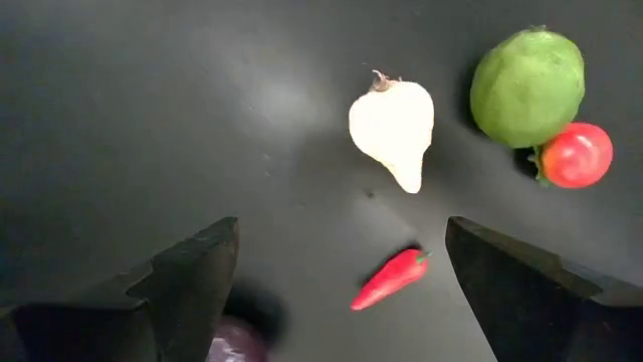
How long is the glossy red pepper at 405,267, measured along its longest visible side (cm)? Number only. 4.8
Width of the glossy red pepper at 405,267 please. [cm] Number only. 1.6
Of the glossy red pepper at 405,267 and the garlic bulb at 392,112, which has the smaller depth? garlic bulb
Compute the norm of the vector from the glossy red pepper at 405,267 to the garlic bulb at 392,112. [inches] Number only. 3.6
